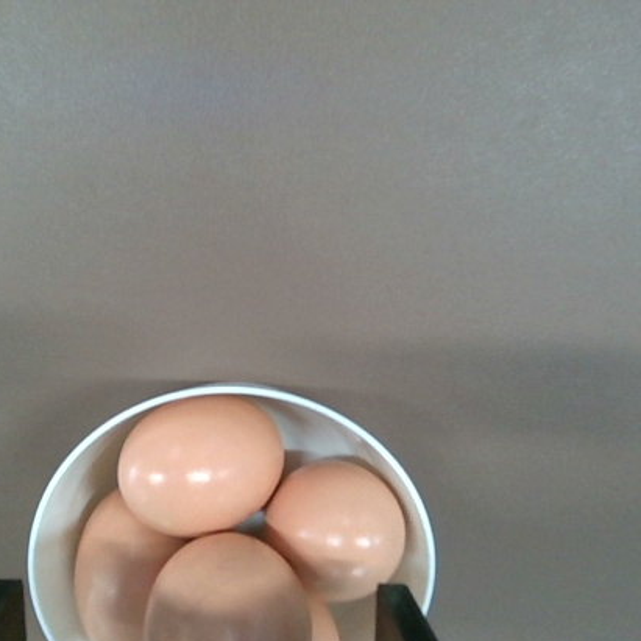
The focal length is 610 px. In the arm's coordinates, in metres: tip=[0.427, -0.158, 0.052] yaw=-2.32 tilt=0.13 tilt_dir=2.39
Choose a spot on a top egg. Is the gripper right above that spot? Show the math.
Top egg: at (225, 629)
Where the gripper would land: (205, 596)
Gap right in the image ≈ 0.006 m
Gap up in the image ≈ 0.001 m
Image right, in the arm's axes = (cos(yaw), sin(yaw)) = (cos(-2.32), sin(-2.32)) = (-0.681, -0.732)
Image up, in the arm's axes = (-sin(yaw), cos(yaw)) = (0.732, -0.681)
Move = gap right × image right + gap up × image up = 0.006 × (-0.681, -0.732) + 0.001 × (0.732, -0.681) = (-0.003, -0.005) m
Goal = tip + move = (0.427, -0.158) + (-0.003, -0.005) = (0.424, -0.163) m
Distance to move = √((-0.003)² + (-0.005)²) = 0.006 m
Lined up (within 0.02 m)? 0.006 < 0.02, so yes
